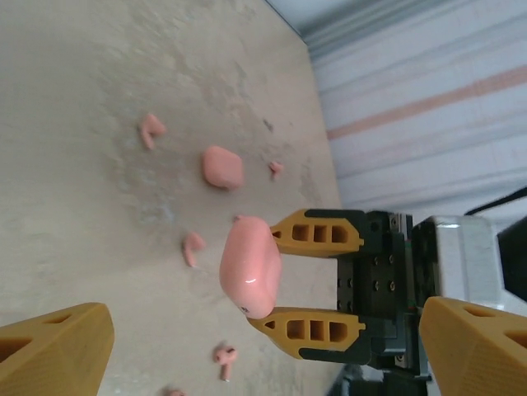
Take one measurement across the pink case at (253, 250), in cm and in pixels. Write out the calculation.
Actual span ≈ 4.9 cm
Opposite edges: (242, 311), (260, 218)
Apparent span = sqrt((260 - 242)^2 + (311 - 218)^2) = 95 px
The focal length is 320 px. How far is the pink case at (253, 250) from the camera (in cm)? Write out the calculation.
Distance = focal length * actual span / apparent span = 320 * 4.9 / 95 = 16.5 cm
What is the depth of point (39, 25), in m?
0.23
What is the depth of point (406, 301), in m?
0.19
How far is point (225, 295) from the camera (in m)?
0.35
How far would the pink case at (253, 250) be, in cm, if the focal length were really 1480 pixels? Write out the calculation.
Distance = focal length * actual span / apparent span = 1480 * 4.9 / 95 = 76.3 cm
